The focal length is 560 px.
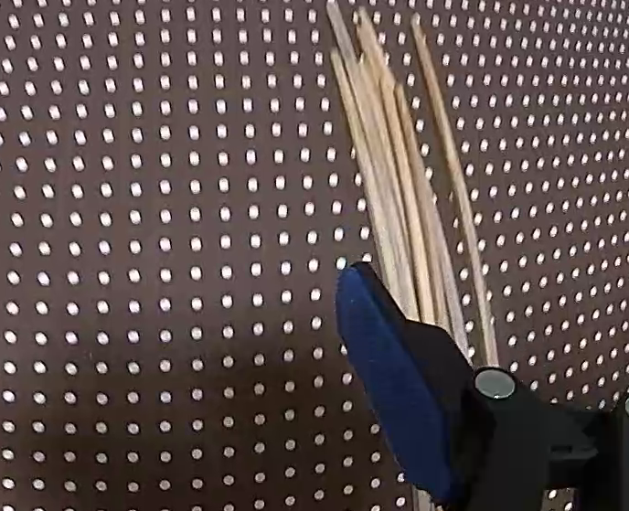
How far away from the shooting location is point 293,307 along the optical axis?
0.228 m

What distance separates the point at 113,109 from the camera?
0.724 ft

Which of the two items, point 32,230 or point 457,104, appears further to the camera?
point 457,104

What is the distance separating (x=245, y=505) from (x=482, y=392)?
15.2cm

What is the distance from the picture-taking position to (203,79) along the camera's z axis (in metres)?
0.233

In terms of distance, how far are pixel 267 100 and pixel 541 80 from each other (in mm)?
164

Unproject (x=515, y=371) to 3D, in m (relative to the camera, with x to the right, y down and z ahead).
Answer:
(0.096, 0.058, 0.253)

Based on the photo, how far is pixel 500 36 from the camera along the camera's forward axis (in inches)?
11.47

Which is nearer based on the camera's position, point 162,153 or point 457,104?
point 162,153

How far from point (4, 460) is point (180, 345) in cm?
8.3

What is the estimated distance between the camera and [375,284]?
0.373 ft

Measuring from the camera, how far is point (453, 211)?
0.850ft

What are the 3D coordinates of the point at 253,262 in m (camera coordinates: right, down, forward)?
(-0.024, 0.003, 0.226)

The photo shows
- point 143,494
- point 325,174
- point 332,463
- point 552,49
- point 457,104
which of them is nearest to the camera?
point 143,494

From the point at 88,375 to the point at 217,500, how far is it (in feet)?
0.231

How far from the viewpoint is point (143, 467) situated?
0.199m

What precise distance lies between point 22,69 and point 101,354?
12.8 cm

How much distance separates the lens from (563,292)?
27.0cm

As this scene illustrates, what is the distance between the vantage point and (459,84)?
10.81 inches

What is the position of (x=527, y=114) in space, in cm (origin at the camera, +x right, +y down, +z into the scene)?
(11.8, -6.8, 28.5)

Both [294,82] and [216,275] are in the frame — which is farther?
[294,82]

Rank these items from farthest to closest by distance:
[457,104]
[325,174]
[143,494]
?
[457,104], [325,174], [143,494]
